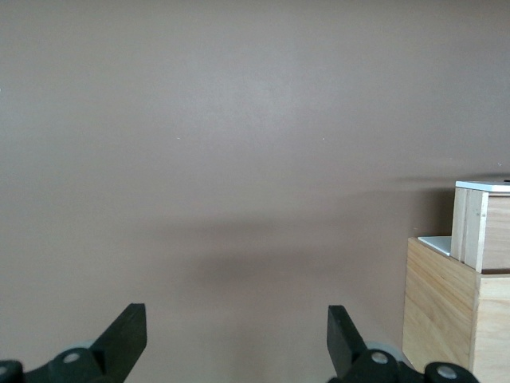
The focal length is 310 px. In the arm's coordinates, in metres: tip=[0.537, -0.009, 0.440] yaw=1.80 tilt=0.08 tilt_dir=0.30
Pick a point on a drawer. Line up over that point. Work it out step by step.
Drawer: at (470, 279)
Going straight down, the gripper lands at: (250, 188)
Error right in the picture ≈ 0.320 m
Error up in the picture ≈ -0.115 m
Picture right, in the arm's axes = (cos(yaw), sin(yaw)) = (cos(1.80), sin(1.80)) = (-0.227, 0.974)
Picture up, in the arm's axes = (-sin(yaw), cos(yaw)) = (-0.974, -0.227)
Move = error right × picture right + error up × picture up = 0.320 × (-0.227, 0.974) + (-0.115) × (-0.974, -0.227) = (0.039, 0.338) m
Target = tip + move = (0.537, -0.009) + (0.039, 0.338) = (0.576, 0.329) m
Length of the move = √(0.039² + 0.338²) = 0.340 m
Lined up before moving (within 0.02 m)? 0.340 ≥ 0.02, so no
